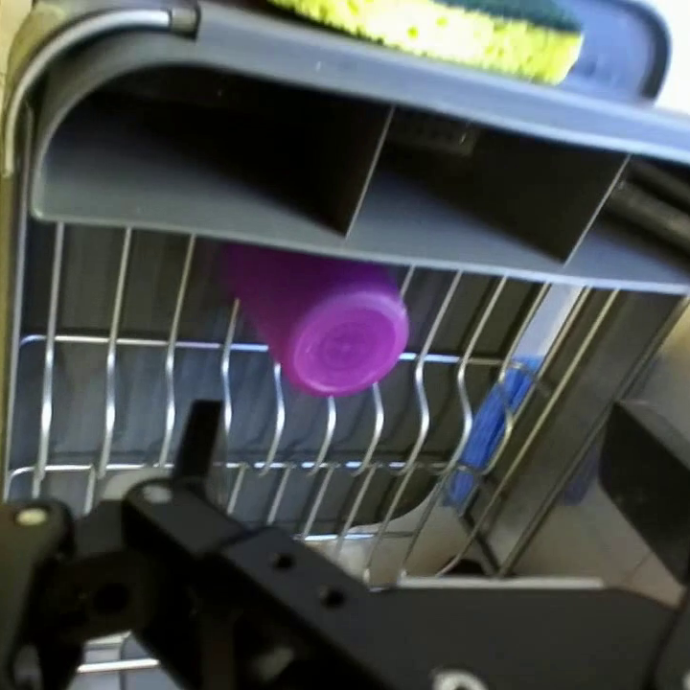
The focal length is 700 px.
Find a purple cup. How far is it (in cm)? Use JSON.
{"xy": [323, 308], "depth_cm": 27.1}
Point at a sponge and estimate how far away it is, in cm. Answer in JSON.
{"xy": [515, 36], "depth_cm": 24.1}
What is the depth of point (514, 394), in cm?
45.8
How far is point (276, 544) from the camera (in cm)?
9.5
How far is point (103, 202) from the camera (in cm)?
21.4
